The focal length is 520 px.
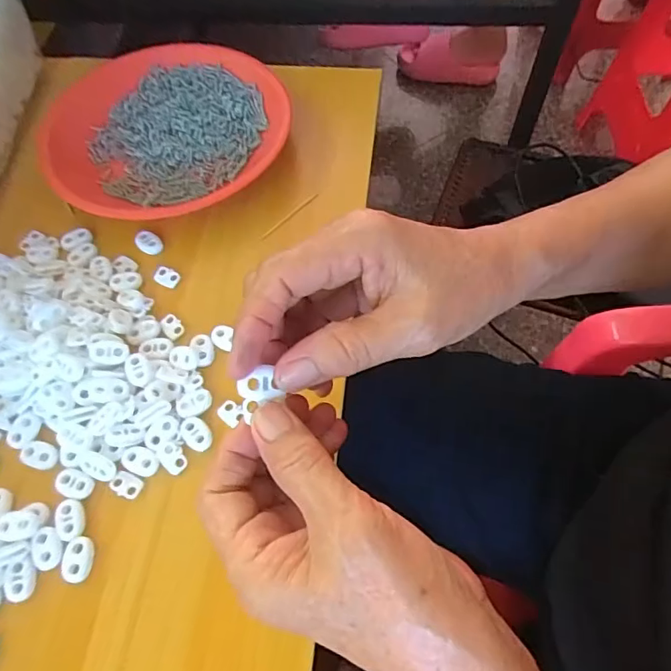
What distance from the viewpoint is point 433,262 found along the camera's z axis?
0.22 m

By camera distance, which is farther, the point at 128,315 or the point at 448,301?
the point at 128,315

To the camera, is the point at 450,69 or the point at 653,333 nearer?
the point at 653,333

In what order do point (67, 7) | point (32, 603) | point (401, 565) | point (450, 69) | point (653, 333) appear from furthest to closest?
1. point (450, 69)
2. point (67, 7)
3. point (653, 333)
4. point (32, 603)
5. point (401, 565)

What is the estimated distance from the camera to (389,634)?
17.6 centimetres

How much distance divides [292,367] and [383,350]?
0.128 feet

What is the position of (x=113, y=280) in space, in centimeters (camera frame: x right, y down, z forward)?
(-15.7, -3.9, 36.7)

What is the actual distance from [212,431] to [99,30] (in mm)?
679

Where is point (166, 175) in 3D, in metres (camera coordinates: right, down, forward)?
(-0.134, -0.127, 0.412)

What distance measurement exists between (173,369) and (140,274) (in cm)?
8.4

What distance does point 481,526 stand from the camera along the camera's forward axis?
406mm

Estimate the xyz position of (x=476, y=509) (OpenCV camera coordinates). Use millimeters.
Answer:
(109, 135, 403)

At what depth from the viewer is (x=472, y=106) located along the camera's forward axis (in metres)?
1.19

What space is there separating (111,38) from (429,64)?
733 mm

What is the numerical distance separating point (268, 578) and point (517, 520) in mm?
266

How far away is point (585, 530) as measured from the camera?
0.37m

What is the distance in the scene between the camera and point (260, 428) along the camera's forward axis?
0.21 meters

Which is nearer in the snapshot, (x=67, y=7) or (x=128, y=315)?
(x=128, y=315)

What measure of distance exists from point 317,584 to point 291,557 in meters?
0.01

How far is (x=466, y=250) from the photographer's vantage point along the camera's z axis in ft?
0.75

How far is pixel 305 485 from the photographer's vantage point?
0.19m

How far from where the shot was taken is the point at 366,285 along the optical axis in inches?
8.79

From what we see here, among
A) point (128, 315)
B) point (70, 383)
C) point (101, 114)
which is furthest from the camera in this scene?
point (101, 114)
